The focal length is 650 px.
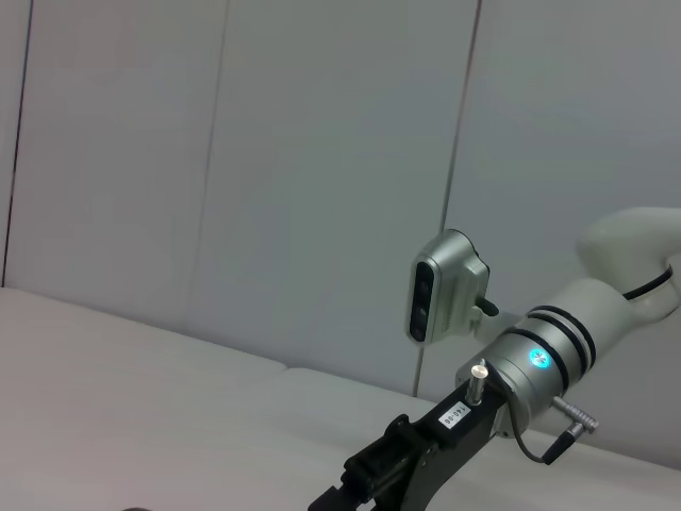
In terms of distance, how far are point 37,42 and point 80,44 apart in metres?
0.09

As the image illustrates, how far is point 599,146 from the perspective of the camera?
2.609ft

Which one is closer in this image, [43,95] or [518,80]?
[518,80]

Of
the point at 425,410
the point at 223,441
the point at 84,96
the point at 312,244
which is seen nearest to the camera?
the point at 223,441

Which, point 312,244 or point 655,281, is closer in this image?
point 655,281

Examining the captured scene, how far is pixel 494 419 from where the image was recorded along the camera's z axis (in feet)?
1.49

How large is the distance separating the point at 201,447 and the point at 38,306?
590 millimetres

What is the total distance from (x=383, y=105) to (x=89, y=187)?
0.52 m

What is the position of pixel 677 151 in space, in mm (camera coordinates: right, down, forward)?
(402, -126, 766)

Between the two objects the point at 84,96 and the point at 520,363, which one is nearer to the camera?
the point at 520,363

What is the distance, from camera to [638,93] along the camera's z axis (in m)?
0.78

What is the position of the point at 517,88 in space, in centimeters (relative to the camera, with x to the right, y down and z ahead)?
(23.4, -21.7, 82.7)

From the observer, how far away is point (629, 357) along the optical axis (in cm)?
78.5

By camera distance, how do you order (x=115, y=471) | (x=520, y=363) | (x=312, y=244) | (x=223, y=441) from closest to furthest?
(x=520, y=363) → (x=115, y=471) → (x=223, y=441) → (x=312, y=244)

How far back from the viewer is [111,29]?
1055 mm

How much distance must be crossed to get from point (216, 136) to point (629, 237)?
2.120 feet

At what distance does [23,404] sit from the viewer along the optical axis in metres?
0.64

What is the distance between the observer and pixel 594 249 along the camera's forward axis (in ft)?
1.77

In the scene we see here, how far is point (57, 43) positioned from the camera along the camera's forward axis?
1.10 meters

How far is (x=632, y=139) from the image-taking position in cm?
78.2

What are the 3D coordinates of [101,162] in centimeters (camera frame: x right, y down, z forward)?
(-38.1, -16.0, 107.4)

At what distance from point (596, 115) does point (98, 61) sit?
0.77 m

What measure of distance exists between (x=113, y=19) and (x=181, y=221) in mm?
347
